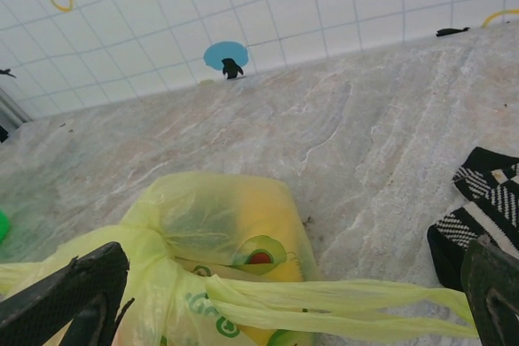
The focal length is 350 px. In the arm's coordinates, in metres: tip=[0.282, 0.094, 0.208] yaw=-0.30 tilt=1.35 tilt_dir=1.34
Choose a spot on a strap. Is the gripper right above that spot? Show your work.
Strap: at (355, 306)
Where the gripper would land: below the picture
Error right in the picture ≈ 0.000 m
Error up in the picture ≈ 0.034 m
Picture right, in the arm's axes = (cos(yaw), sin(yaw)) = (cos(-0.30), sin(-0.30)) = (0.955, -0.296)
Picture up, in the arm's axes = (-sin(yaw), cos(yaw)) = (0.296, 0.955)
Move = error right · picture right + error up · picture up = 0.000 · (0.955, -0.296) + 0.034 · (0.296, 0.955) = (0.010, 0.032) m
Target = tip + move = (0.282, 0.094) + (0.010, 0.032) = (0.292, 0.126) m
Length of the move = √(0.010² + 0.032²) = 0.034 m
Lined up (within 0.02 m)? 0.034 ≥ 0.02, so no
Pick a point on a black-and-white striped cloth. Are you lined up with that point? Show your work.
Black-and-white striped cloth: at (506, 204)
Where the gripper would land: below the picture
Error right in the picture ≈ 0.122 m
Error up in the picture ≈ 0.129 m
Picture right, in the arm's axes = (cos(yaw), sin(yaw)) = (cos(-0.30), sin(-0.30)) = (0.955, -0.296)
Picture up, in the arm's axes = (-sin(yaw), cos(yaw)) = (0.296, 0.955)
Move = error right · picture right + error up · picture up = 0.122 · (0.955, -0.296) + 0.129 · (0.296, 0.955) = (0.155, 0.087) m
Target = tip + move = (0.282, 0.094) + (0.155, 0.087) = (0.437, 0.181) m
Length of the move = √(0.155² + 0.087²) = 0.178 m
Lined up (within 0.02 m)? 0.178 ≥ 0.02, so no
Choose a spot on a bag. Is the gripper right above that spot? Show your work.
Bag: at (213, 239)
Where the gripper would land: below the picture
Error right in the picture ≈ -0.095 m
Error up in the picture ≈ 0.093 m
Picture right, in the arm's axes = (cos(yaw), sin(yaw)) = (cos(-0.30), sin(-0.30)) = (0.955, -0.296)
Picture up, in the arm's axes = (-sin(yaw), cos(yaw)) = (0.296, 0.955)
Move = error right · picture right + error up · picture up = -0.095 · (0.955, -0.296) + 0.093 · (0.296, 0.955) = (-0.063, 0.117) m
Target = tip + move = (0.282, 0.094) + (-0.063, 0.117) = (0.219, 0.211) m
Length of the move = √((-0.063)² + 0.117²) = 0.133 m
Lined up (within 0.02 m)? 0.133 ≥ 0.02, so no
